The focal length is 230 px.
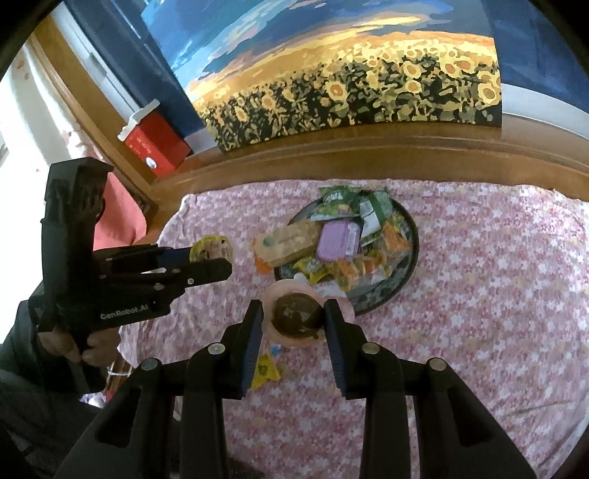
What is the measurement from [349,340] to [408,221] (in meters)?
0.197

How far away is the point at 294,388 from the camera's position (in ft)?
0.648

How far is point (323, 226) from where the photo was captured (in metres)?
0.284

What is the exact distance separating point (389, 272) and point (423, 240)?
0.206ft

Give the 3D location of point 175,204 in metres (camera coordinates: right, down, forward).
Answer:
(-0.376, -0.134, 0.633)

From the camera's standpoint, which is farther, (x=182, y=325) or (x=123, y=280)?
(x=182, y=325)

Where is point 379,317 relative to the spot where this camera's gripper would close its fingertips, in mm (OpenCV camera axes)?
(82, 33, 74)

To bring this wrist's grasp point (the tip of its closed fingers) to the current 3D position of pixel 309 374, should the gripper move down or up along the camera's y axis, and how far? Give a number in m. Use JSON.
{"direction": "down", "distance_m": 0.092}

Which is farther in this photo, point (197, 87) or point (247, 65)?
point (197, 87)

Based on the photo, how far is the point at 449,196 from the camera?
22.0 centimetres

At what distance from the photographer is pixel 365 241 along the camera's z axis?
249 millimetres

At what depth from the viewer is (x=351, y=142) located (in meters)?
0.264

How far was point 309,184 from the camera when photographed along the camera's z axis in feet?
1.099

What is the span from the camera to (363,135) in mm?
257

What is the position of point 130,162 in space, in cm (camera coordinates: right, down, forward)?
(-52.9, -27.2, 54.8)

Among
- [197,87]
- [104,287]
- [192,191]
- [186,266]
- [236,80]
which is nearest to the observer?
[104,287]

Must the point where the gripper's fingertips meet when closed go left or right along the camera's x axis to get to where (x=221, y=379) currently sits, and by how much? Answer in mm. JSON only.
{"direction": "left", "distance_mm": 27}

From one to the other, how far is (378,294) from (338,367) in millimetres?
155

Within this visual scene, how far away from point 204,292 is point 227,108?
0.315 m

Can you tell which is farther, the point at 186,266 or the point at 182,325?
the point at 182,325

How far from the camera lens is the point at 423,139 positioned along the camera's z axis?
21.3cm

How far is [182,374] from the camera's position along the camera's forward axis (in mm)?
64

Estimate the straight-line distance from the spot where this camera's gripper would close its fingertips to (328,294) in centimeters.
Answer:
7.8

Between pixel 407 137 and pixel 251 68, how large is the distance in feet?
0.792

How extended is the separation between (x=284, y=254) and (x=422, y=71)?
0.281 meters

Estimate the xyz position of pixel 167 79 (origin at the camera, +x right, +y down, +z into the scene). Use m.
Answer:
(-0.339, -0.444, 0.405)

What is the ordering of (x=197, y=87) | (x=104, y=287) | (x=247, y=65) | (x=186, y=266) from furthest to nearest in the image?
(x=197, y=87) → (x=247, y=65) → (x=186, y=266) → (x=104, y=287)
